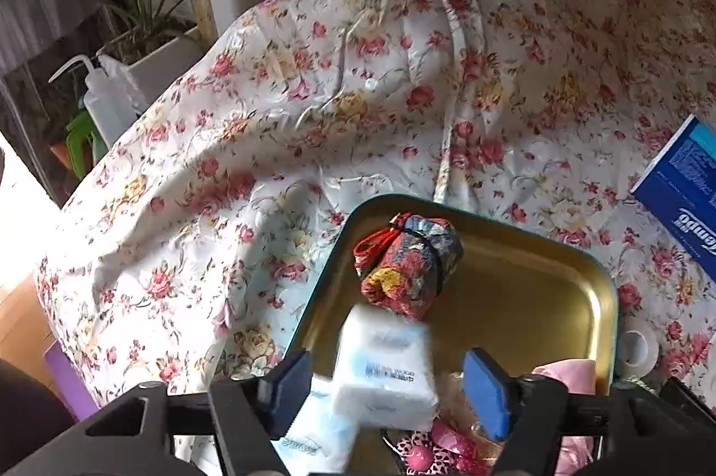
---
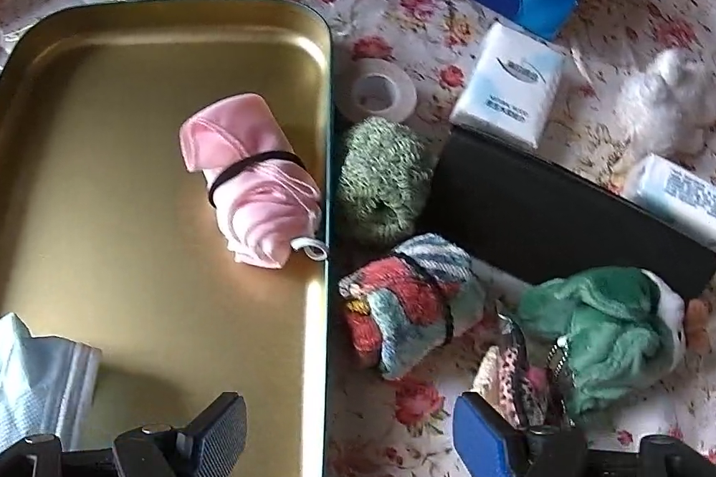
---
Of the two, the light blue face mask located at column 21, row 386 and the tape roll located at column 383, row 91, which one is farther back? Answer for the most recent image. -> the tape roll
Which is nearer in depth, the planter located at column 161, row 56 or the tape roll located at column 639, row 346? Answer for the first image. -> the tape roll
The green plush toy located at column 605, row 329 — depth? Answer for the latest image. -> roughly 0.213 meters
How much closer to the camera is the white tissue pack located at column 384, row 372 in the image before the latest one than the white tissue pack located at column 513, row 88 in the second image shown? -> 0.086 meters
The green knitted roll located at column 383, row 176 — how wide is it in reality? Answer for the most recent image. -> roughly 0.045 meters
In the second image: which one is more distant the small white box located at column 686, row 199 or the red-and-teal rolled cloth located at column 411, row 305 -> the small white box
